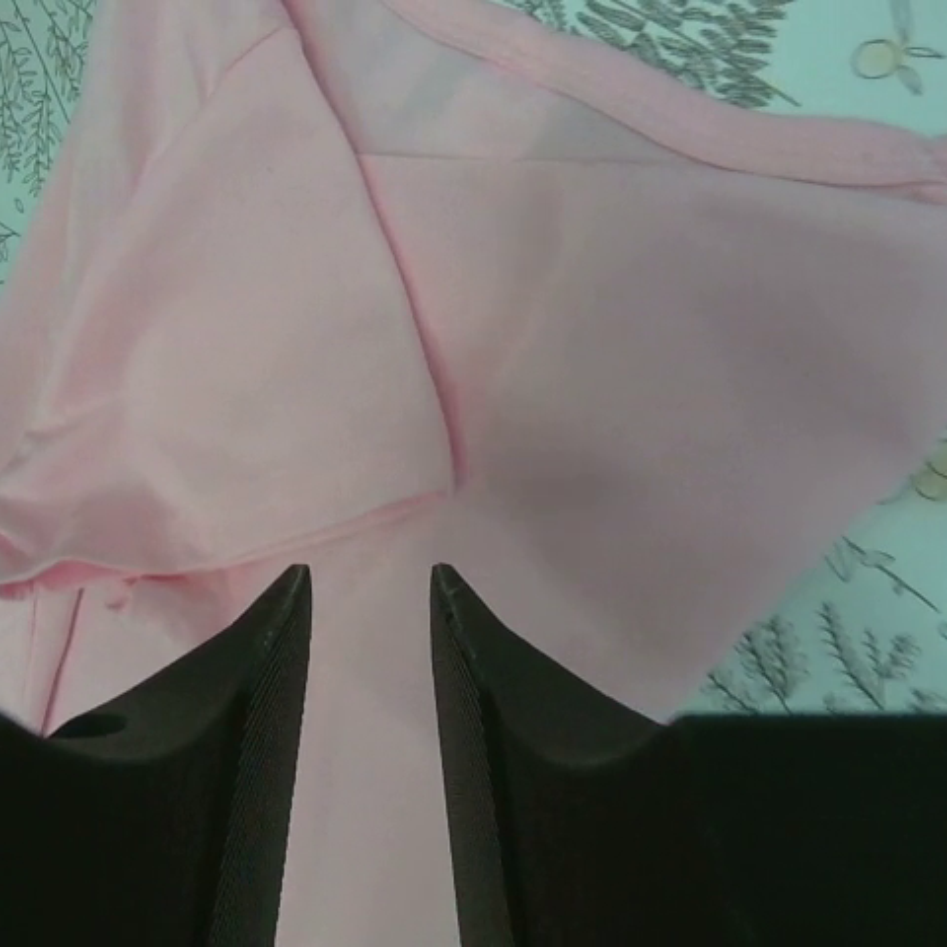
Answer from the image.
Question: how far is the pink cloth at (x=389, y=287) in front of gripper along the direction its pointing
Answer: 3.8 inches

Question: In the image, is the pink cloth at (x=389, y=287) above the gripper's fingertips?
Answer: yes

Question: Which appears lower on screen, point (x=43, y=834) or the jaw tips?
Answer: point (x=43, y=834)

